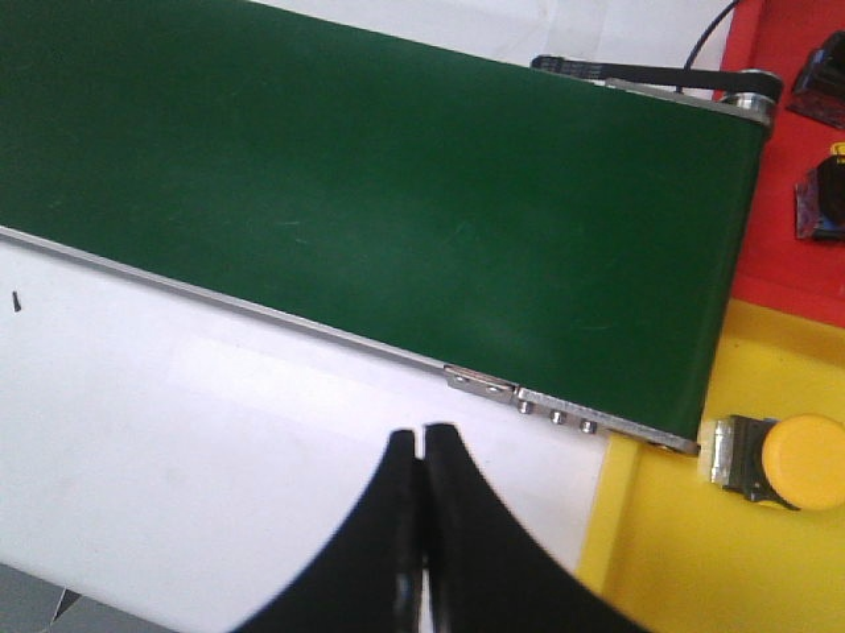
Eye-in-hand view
Gripper-frame vertical error to the yellow tray at <684, 554>? -> 156mm down
Under 300mm from my fingertips to the yellow button at <806, 445>? -> yep
Measured only along the gripper's pointing direction, how far away from the fingertips is the yellow tray at <684, 554>? -> roughly 154mm
Which direction, left or right, aligns the end effector with the yellow tray at <684, 554>? -> right
